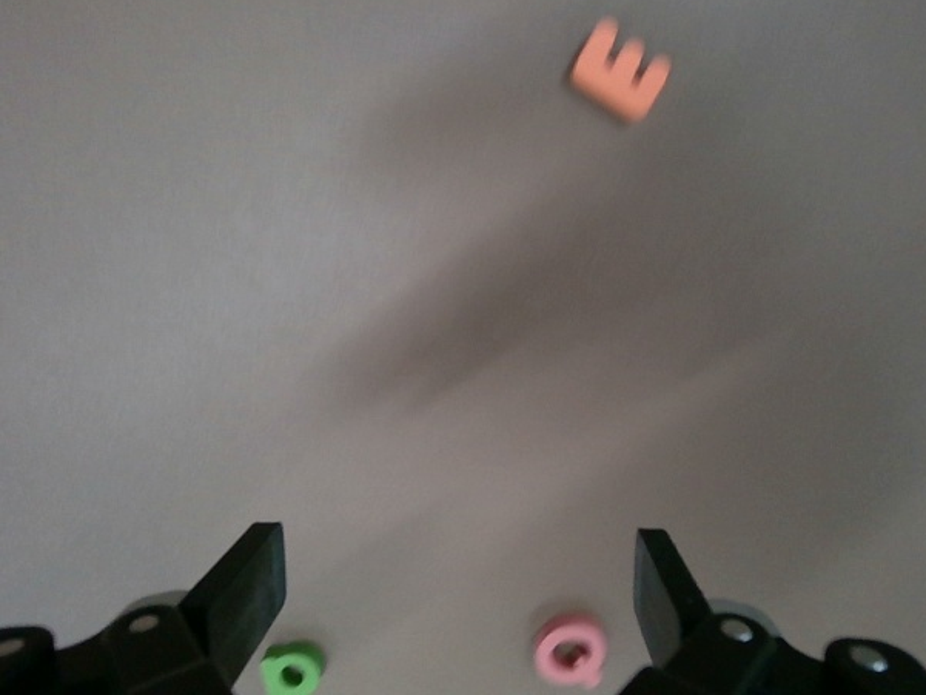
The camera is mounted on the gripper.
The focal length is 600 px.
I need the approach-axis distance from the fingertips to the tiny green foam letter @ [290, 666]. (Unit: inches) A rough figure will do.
4 in.

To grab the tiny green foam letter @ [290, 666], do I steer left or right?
Left.

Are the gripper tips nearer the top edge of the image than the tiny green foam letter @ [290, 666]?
Yes.

